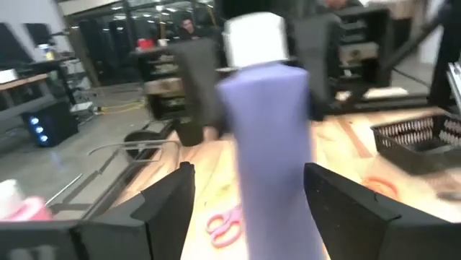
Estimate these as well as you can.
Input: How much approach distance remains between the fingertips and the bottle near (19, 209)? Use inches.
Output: 3.1 in
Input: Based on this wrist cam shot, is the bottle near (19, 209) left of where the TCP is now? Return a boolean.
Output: true
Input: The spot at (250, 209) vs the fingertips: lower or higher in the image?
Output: lower
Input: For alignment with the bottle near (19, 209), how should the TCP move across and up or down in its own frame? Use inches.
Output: 8.2 in to the left; 3.4 in down
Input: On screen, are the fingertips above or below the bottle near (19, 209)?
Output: above
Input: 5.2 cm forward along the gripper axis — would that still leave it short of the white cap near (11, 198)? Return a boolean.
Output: true
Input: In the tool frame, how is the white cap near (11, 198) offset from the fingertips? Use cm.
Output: 21.0 cm to the left; 7.2 cm down; 7.9 cm forward
